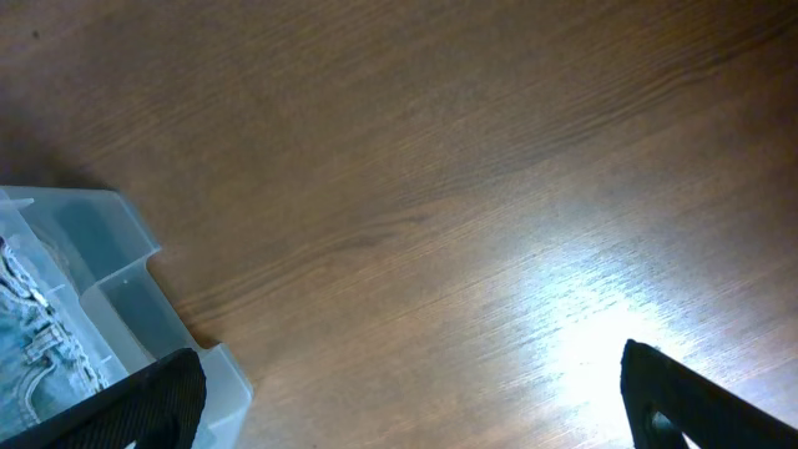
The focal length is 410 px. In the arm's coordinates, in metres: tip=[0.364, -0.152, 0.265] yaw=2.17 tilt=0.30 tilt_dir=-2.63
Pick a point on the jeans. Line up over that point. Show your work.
Jeans: at (51, 379)
Spot straight below the gripper: (388, 221)
Offset right in the picture ≈ -0.235 m
Offset up in the picture ≈ -0.101 m
Picture right, in the arm's axes = (cos(yaw), sin(yaw)) = (cos(2.17), sin(2.17)) = (-0.564, 0.826)
Picture up, in the arm's axes = (-sin(yaw), cos(yaw)) = (-0.826, -0.564)
Move = offset right × picture right + offset up × picture up = -0.235 × (-0.564, 0.826) + (-0.101) × (-0.826, -0.564) = (0.216, -0.137) m
Goal = tip + move = (0.364, -0.152) + (0.216, -0.137) = (0.580, -0.289) m
Distance to move = √(0.216² + (-0.137)²) = 0.256 m
Already lined up (within 0.02 m)? 0.256 ≥ 0.02, so no
